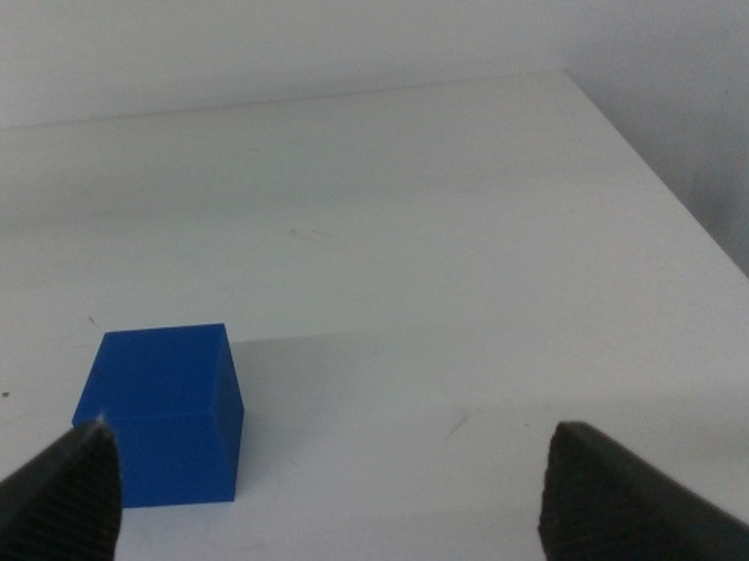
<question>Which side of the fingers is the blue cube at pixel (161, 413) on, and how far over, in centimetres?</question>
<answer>That's 5.3cm left.</answer>
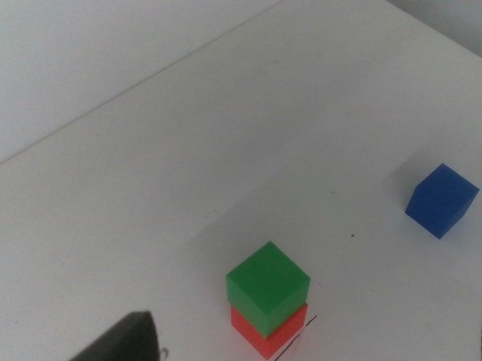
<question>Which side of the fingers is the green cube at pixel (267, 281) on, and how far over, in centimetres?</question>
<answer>That's 3.5cm left.</answer>
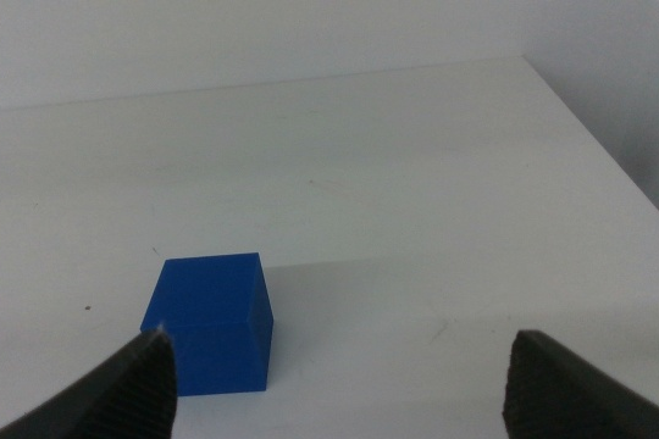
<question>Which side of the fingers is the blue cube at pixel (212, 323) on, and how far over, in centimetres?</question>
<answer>That's 5.1cm left.</answer>
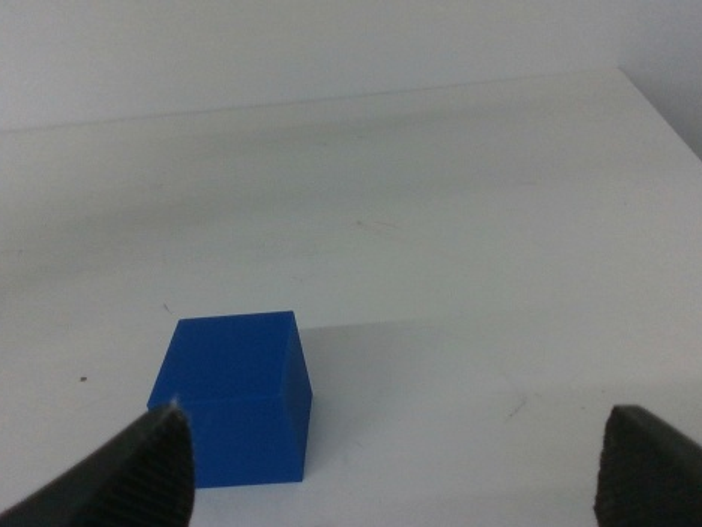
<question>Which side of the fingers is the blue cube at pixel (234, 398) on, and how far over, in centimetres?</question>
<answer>That's 5.3cm left.</answer>
